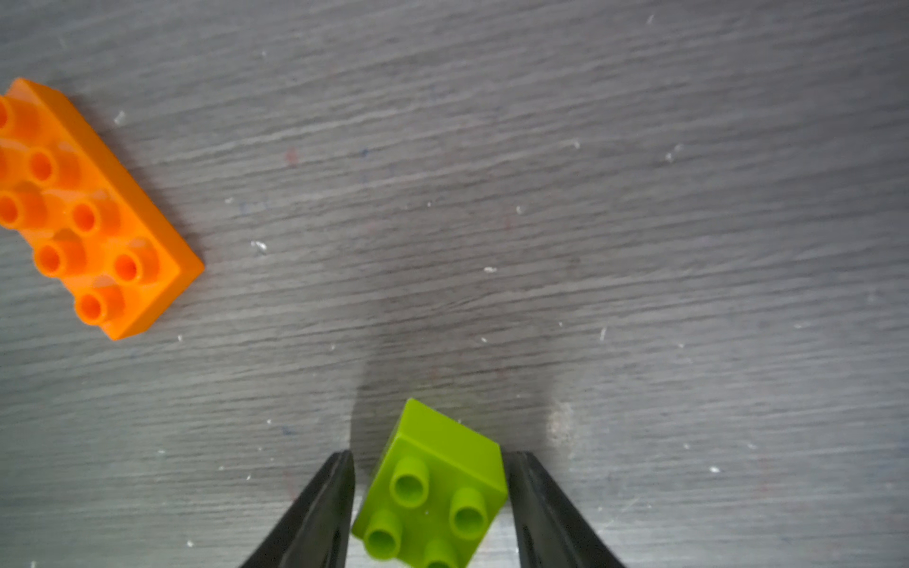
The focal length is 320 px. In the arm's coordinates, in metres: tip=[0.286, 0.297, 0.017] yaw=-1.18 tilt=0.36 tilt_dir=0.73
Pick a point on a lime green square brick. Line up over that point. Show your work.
Lime green square brick: at (432, 492)
Spot straight below the gripper: (443, 466)
Gap right in the image ≈ -0.001 m
Gap up in the image ≈ 0.002 m
Image right, in the arm's axes = (cos(yaw), sin(yaw)) = (cos(-1.18), sin(-1.18)) = (0.381, -0.925)
Image up, in the arm's axes = (-sin(yaw), cos(yaw)) = (0.925, 0.381)
Move = gap right × image right + gap up × image up = -0.001 × (0.381, -0.925) + 0.002 × (0.925, 0.381) = (0.001, 0.002) m
Target = tip + move = (0.286, 0.297) + (0.001, 0.002) = (0.287, 0.299) m
Distance to move = √(0.001² + 0.002²) = 0.002 m
Lined up already (within 0.02 m)? 0.002 < 0.02, so yes
